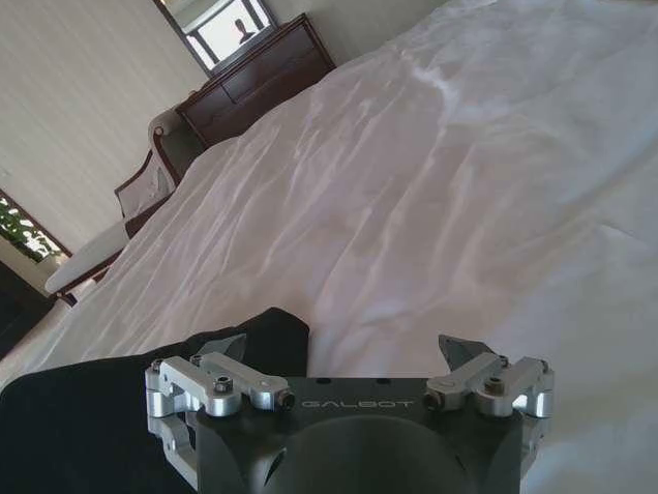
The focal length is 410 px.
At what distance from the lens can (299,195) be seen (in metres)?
0.61

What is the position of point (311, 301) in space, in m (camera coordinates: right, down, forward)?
(-0.016, 0.051, 0.378)

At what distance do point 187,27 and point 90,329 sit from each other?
10.285 ft

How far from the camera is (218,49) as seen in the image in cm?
320.0

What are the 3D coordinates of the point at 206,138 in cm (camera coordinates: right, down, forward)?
(-93.7, -83.0, 310.0)

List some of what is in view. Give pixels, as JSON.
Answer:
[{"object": "clothes", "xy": [92, 413]}]

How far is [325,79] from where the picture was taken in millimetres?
1447

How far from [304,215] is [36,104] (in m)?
3.96

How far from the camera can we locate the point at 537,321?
235 millimetres

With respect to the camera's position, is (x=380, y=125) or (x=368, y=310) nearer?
(x=368, y=310)

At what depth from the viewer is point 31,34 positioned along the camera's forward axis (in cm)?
316.2

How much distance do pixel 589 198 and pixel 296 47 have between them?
9.404 feet

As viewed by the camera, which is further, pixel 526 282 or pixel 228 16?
pixel 228 16

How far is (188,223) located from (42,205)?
12.769 feet

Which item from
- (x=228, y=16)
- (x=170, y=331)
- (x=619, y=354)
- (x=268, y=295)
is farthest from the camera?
(x=228, y=16)

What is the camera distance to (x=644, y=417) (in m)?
0.17

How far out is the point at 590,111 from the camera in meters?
0.35

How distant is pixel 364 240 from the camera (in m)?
0.41
